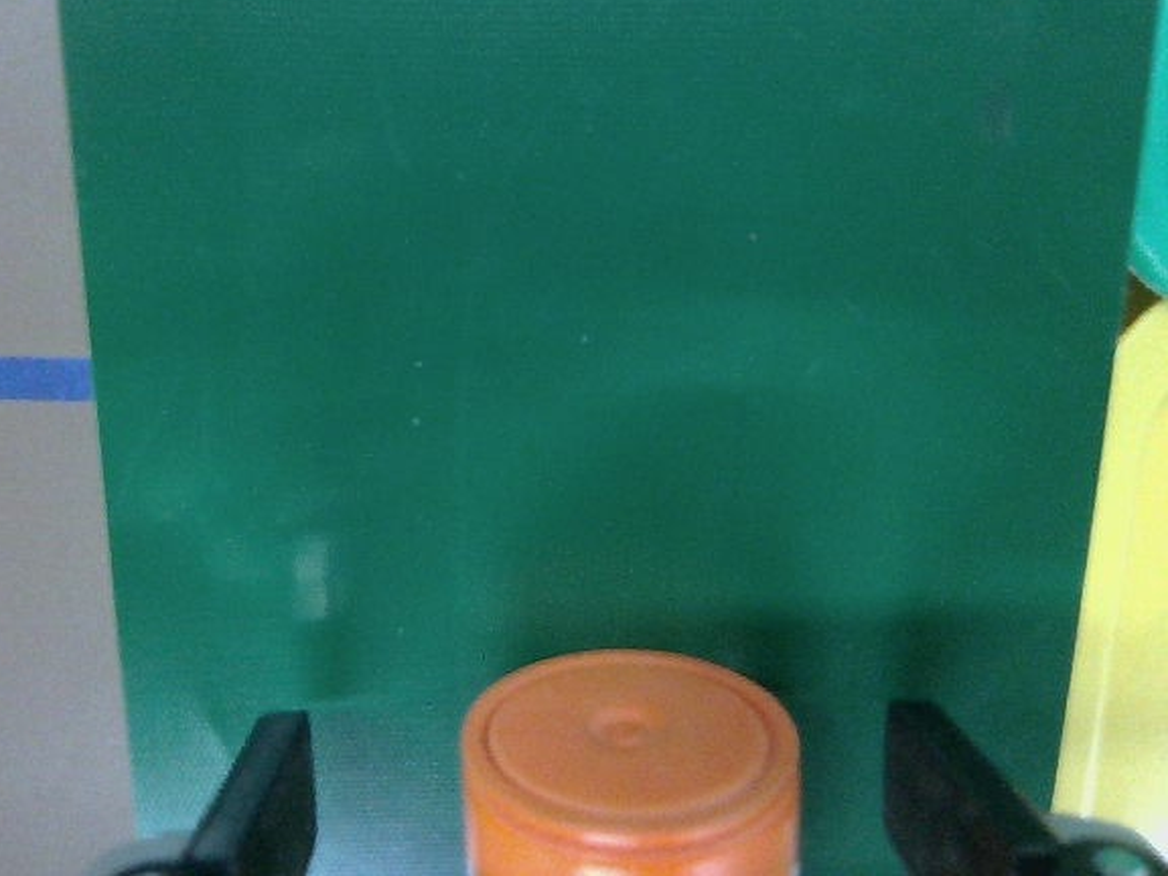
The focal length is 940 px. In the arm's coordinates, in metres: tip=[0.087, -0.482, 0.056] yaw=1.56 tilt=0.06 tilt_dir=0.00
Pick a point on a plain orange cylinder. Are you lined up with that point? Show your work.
Plain orange cylinder: pixel (611, 763)
Spot straight below the gripper: (592, 728)
Offset right in the image ≈ 0.000 m
Offset up in the image ≈ 0.013 m (measured parallel to the ground, though from here the point appears below the landing spot)
Image right, in the arm's axes = (cos(yaw), sin(yaw)) = (cos(1.56), sin(1.56)) = (0.011, 1.000)
Image up, in the arm's axes = (-sin(yaw), cos(yaw)) = (-1.000, 0.011)
Move = offset right * image right + offset up * image up = 0.000 * (0.011, 1.000) + 0.013 * (-1.000, 0.011) = (-0.013, 0.000) m
Target = tip + move = (0.087, -0.482) + (-0.013, 0.000) = (0.074, -0.482) m
Distance to move = sqrt((-0.013)^2 + 0.000^2) = 0.013 m
Lined up (within 0.02 m)? 0.013 < 0.02, so yes
